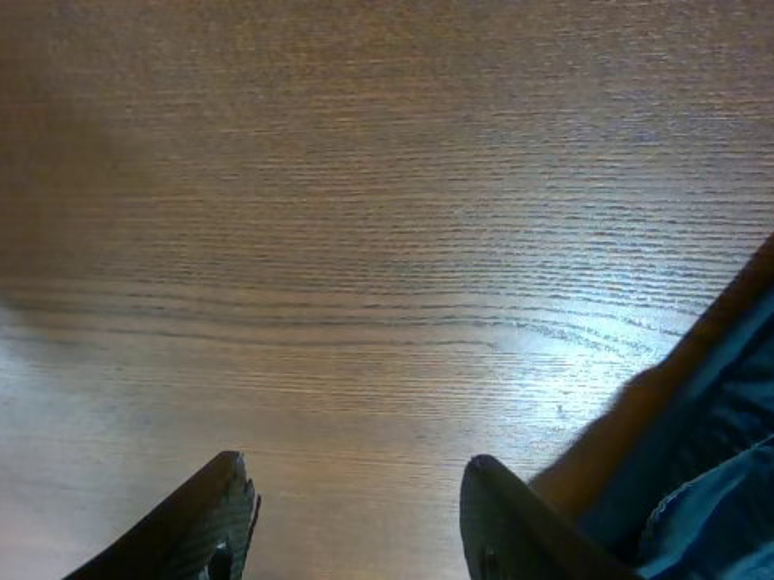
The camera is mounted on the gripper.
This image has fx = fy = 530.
For alignment with the navy garment at (742,480), what lateral step should the arm take? Use millimeters.

153 to the right

What is the distance between the camera and the navy garment at (742,480)? Use millimeters.

204

Based on the wrist camera, what up or down move of the end effector aligns it with the navy garment at (742,480)? Use millimeters.

83 down

